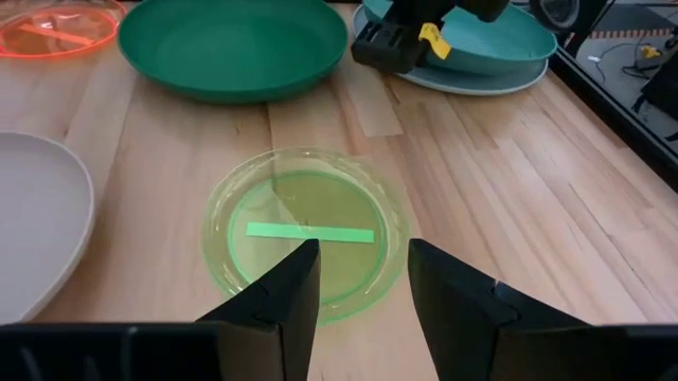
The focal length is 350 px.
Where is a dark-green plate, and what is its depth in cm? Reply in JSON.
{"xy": [229, 51], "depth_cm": 40.6}
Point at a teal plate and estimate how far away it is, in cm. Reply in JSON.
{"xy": [510, 42], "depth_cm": 45.2}
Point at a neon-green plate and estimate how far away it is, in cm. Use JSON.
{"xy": [302, 194], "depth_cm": 28.9}
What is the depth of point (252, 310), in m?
0.06
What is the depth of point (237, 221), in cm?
26.6
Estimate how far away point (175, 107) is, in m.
0.34
